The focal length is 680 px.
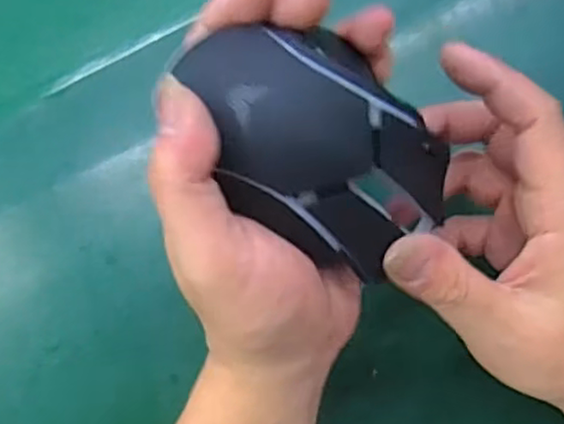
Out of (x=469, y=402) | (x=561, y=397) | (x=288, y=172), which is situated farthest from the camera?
(x=469, y=402)

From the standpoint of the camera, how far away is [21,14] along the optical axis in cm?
41.3

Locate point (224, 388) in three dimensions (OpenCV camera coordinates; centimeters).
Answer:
(-2.4, 7.2, 27.0)

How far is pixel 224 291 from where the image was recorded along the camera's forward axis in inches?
8.96

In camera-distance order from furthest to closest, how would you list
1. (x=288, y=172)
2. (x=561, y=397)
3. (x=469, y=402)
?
1. (x=469, y=402)
2. (x=561, y=397)
3. (x=288, y=172)

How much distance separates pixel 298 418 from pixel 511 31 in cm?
23.5

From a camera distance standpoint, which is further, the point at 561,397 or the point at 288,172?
the point at 561,397

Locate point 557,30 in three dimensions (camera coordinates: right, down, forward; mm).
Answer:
(146, -95, 371)

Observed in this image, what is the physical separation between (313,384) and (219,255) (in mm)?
84

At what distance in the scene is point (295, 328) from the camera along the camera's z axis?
244mm

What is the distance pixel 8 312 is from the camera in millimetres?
384

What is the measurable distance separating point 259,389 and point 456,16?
23.0 centimetres

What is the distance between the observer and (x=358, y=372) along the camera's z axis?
0.358 metres

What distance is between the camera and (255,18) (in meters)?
0.241

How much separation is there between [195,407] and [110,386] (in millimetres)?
113

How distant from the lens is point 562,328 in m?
0.263

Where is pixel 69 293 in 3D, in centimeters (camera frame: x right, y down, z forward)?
(-12.3, 4.7, 38.3)

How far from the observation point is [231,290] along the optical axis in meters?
0.227

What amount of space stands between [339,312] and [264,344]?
40mm

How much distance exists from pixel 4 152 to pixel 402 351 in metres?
0.262

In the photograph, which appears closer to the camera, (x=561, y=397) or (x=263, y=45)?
(x=263, y=45)

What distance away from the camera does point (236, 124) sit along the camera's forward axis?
0.223 metres

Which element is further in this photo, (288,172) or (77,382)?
(77,382)
